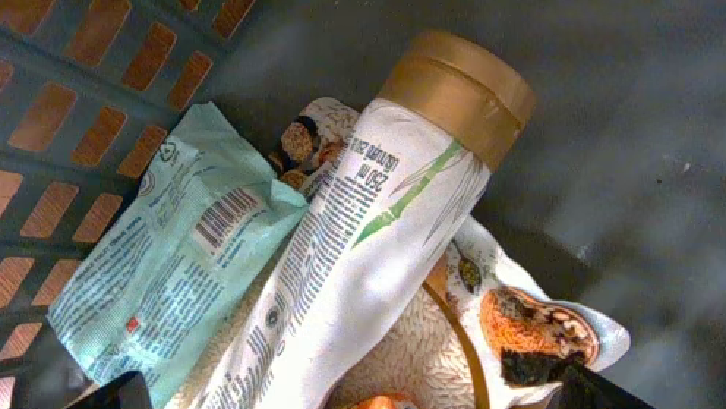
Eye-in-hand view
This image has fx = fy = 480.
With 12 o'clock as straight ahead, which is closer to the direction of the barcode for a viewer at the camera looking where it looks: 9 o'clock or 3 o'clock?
9 o'clock
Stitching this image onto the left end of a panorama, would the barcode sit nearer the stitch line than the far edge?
no
